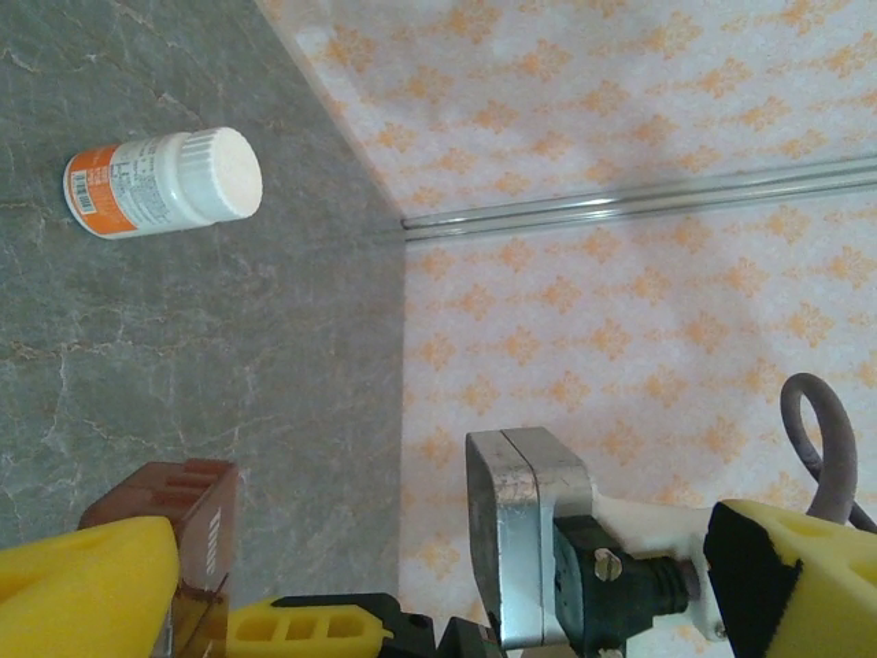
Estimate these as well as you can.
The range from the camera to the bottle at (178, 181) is 24 cm.
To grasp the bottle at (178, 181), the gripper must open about 4 cm.
